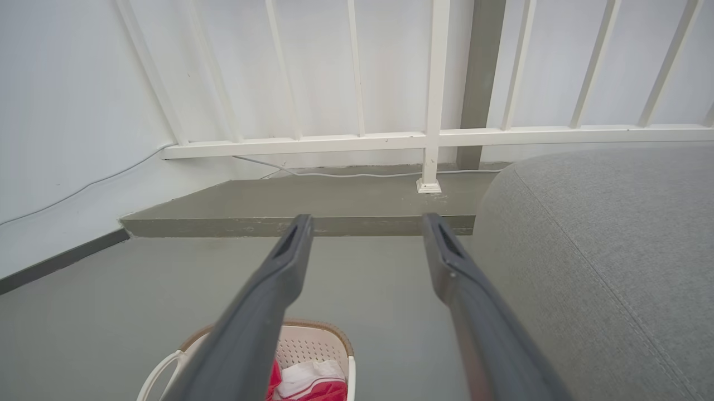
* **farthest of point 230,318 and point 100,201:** Point 100,201
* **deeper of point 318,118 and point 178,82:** Point 318,118
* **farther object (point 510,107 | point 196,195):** Point 196,195
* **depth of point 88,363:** 55.8 cm
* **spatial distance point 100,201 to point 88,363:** 50.4 cm
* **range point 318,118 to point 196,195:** 53.2 cm
